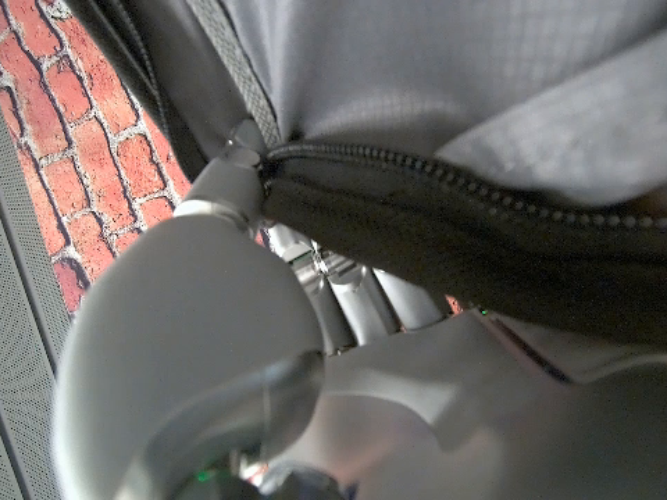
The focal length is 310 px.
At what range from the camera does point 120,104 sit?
53.3 centimetres

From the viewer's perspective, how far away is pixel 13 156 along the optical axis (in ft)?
3.998

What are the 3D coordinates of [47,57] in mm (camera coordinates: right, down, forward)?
(-475, -294, 536)

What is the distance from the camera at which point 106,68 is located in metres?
0.524

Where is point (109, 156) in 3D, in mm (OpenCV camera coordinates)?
(-384, -147, 545)

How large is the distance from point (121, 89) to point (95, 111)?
0.061 meters

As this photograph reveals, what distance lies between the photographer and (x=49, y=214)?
1.843 feet

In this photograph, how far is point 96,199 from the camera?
55.3 centimetres

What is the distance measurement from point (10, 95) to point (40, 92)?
61 millimetres

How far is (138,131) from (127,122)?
22mm

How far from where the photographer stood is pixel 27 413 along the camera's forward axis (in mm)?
1072

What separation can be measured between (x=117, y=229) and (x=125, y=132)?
154mm

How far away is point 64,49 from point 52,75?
0.159 feet

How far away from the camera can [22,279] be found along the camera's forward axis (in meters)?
1.153

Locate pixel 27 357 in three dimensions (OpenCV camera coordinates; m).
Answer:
(-1.078, 0.351, 1.111)

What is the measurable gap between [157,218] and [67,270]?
0.191m

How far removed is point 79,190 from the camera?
554 millimetres

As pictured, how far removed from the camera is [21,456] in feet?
3.385
